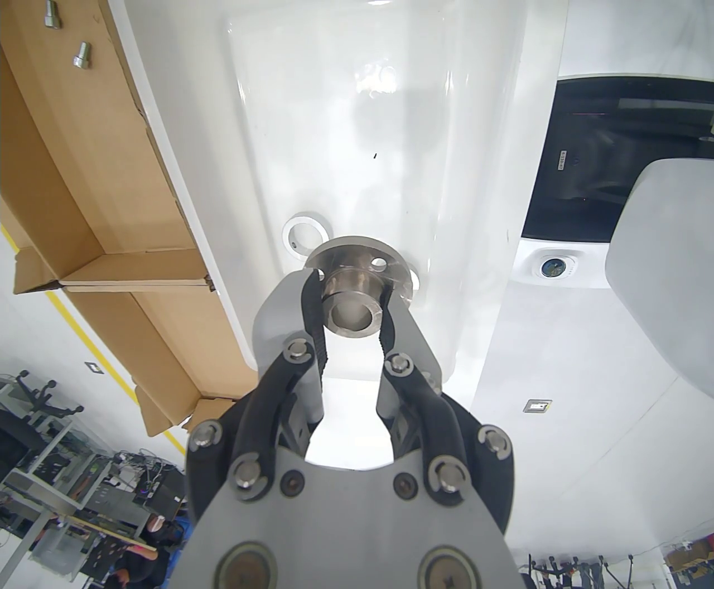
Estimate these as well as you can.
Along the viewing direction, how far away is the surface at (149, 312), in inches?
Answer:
Around 16 inches.
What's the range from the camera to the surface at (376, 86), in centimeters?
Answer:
Around 20 centimeters.
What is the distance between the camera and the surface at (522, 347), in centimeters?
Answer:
Around 123 centimeters.
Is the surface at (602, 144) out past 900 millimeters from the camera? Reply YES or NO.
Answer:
NO.
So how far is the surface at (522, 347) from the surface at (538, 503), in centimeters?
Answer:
Around 220 centimeters.
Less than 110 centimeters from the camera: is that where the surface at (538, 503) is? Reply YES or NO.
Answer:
NO.
